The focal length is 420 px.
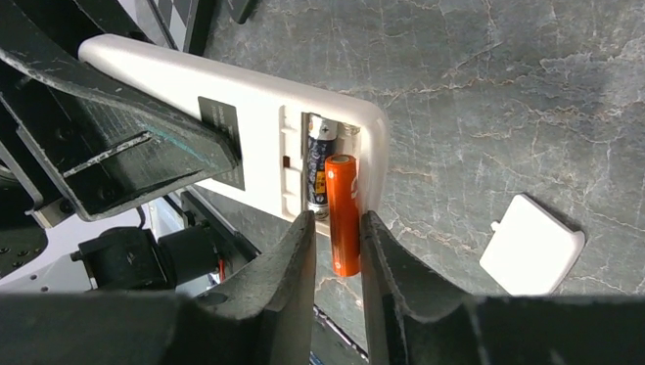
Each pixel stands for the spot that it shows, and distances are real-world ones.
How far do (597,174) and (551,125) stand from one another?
0.089 ft

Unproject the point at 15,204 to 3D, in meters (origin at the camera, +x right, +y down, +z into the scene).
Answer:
(-0.190, 0.013, 0.269)

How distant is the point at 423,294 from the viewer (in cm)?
7.7

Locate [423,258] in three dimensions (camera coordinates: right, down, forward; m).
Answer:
(0.063, 0.047, 0.261)

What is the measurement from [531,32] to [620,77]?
40 millimetres

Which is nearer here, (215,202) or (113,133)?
(113,133)

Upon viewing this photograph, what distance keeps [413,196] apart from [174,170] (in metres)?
0.142

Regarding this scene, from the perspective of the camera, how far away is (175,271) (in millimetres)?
491

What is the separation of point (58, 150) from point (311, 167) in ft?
0.362

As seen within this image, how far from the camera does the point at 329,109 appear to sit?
0.131 m

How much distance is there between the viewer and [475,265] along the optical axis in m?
0.231

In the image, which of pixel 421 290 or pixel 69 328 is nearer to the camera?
pixel 69 328

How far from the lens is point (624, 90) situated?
15.1 cm

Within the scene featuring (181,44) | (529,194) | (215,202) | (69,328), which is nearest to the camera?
(69,328)

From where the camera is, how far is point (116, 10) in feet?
0.644

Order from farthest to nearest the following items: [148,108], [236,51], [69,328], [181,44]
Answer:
1. [181,44]
2. [236,51]
3. [148,108]
4. [69,328]

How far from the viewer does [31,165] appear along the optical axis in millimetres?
185

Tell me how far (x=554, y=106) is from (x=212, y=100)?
139 millimetres

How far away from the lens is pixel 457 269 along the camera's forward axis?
0.242 m

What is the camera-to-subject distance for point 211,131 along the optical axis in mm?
154

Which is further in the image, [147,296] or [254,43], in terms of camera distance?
[254,43]

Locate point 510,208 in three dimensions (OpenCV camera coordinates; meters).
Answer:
(0.091, 0.013, 0.201)
